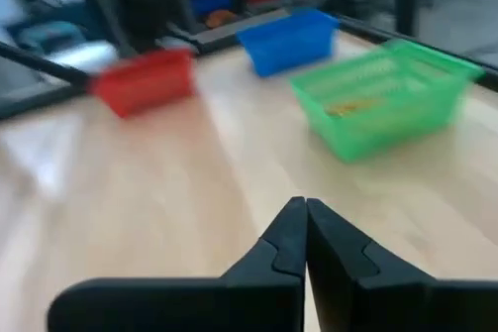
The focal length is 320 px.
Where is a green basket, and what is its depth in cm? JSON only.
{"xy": [373, 84], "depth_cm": 37.6}
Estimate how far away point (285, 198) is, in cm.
28.9
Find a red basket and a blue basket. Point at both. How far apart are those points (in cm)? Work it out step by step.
Red basket: at (149, 80), depth ≈ 47.1 cm
Blue basket: at (288, 43), depth ≈ 49.0 cm
Gap in the image plane ≈ 21.4 cm
Depth gap = 49.0 - 47.1 = 1.9 cm
Total distance = √(gap in the image plane² + depth gap²) = √(21.4² + 1.9²) = 21.5 cm
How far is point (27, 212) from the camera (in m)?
0.354
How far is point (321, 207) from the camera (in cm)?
9.7
